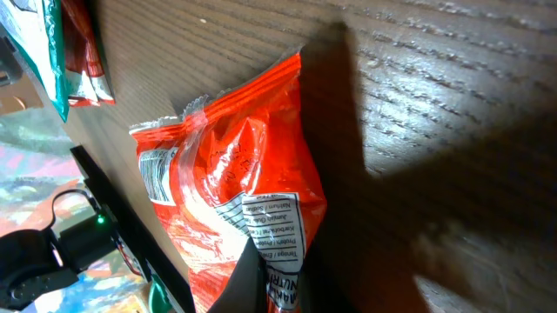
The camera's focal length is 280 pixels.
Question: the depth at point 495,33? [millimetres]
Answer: 42 millimetres.

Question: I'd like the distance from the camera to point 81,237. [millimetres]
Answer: 390 millimetres.

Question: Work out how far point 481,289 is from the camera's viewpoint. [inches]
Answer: 2.4 inches.

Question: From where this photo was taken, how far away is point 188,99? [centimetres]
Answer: 12.6 centimetres.

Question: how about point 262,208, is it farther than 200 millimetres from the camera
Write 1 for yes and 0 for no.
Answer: 0

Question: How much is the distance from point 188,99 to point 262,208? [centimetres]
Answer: 7.4 centimetres.

